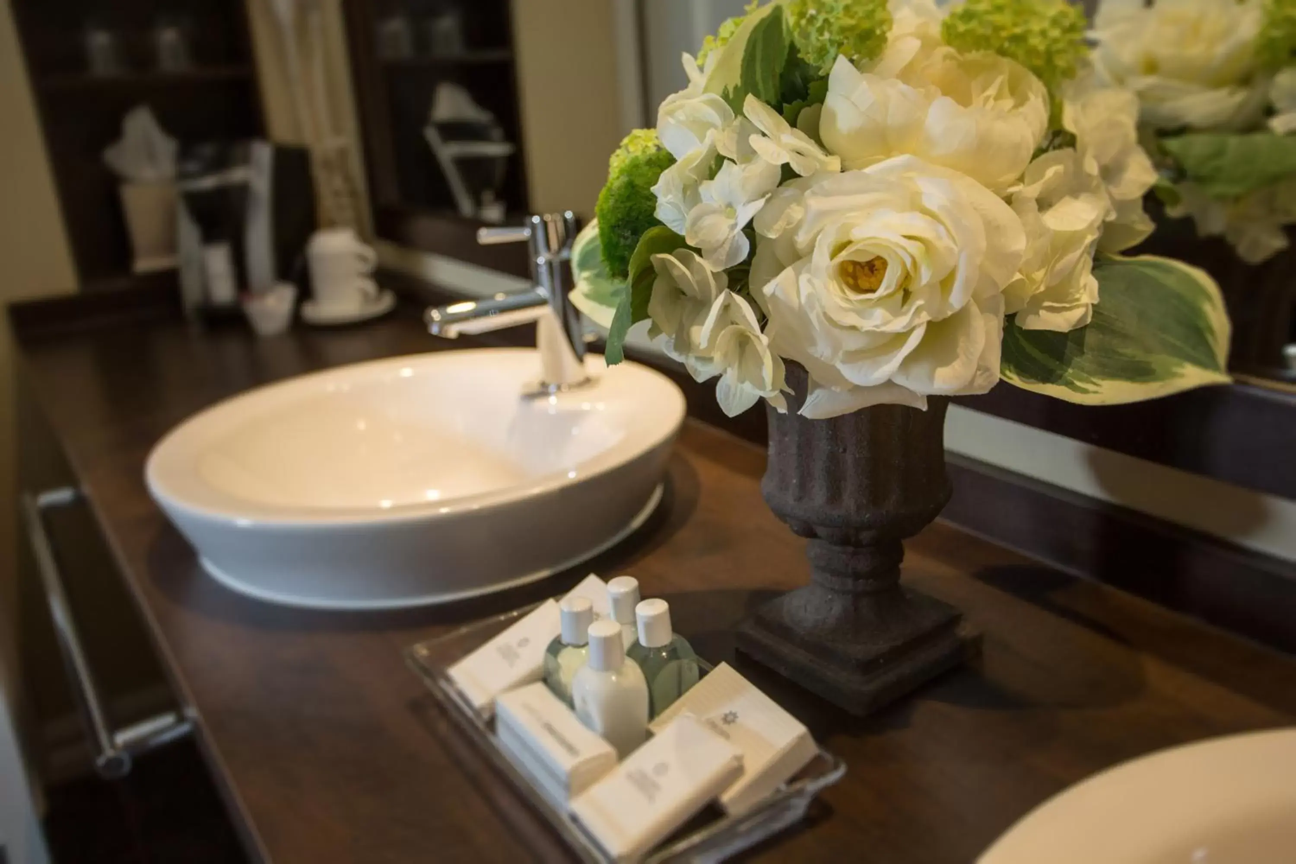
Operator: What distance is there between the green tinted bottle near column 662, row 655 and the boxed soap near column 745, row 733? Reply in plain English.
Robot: The segment joining the green tinted bottle near column 662, row 655 and the boxed soap near column 745, row 733 has a length of 0.071 metres.
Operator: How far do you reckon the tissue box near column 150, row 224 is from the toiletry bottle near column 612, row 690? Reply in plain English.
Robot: Between the tissue box near column 150, row 224 and the toiletry bottle near column 612, row 690, the distance is 1.586 metres.
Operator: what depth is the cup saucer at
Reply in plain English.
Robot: Measured from the camera, the cup saucer is 1.958 metres away.
